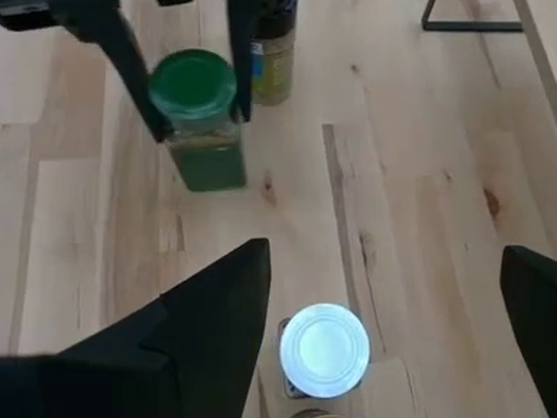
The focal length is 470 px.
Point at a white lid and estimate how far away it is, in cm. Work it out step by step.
Pixel: (324, 352)
Edge pixels: (324, 304), (324, 397)
Apparent size = 397 - 304 = 93 px
Actual size ≈ 4.3 cm
Depth = focal length * actual size / apparent size = 470 * 4.3 / 93 = 21.7 cm
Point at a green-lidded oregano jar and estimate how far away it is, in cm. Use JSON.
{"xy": [193, 83], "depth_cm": 24.6}
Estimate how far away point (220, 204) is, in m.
0.365
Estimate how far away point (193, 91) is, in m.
0.243
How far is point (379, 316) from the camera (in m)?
0.349
